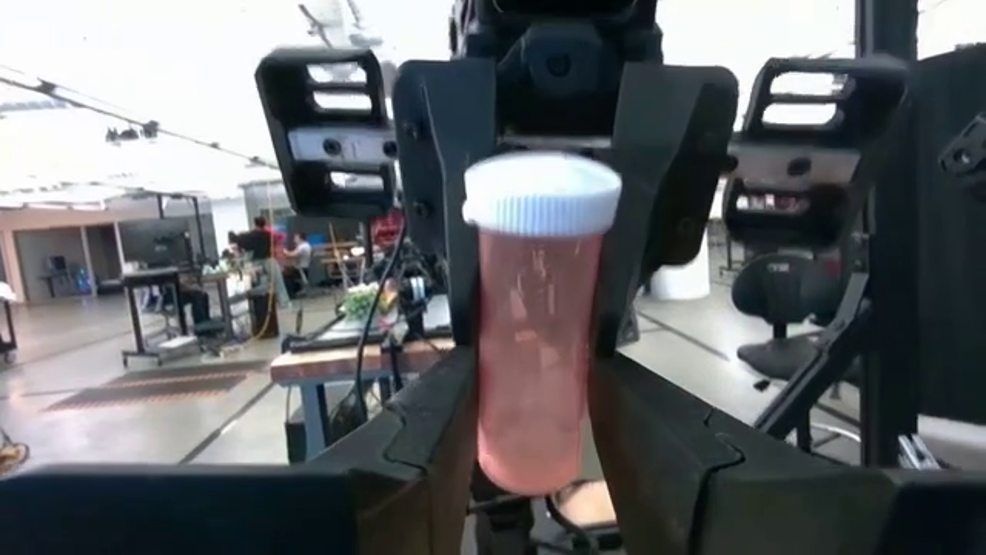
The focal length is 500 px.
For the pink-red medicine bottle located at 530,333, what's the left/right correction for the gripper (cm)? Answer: Left by 0.4 cm.
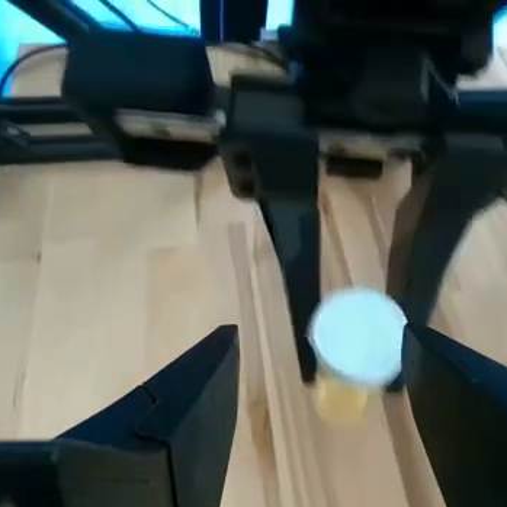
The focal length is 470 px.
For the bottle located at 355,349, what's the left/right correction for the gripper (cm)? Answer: Right by 1.0 cm.
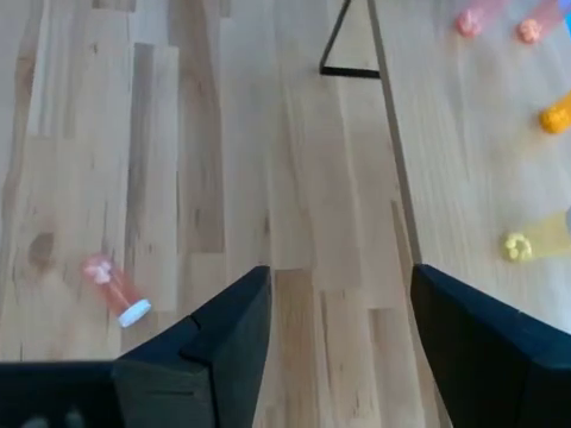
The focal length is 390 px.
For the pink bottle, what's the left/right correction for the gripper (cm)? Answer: Left by 17.7 cm.
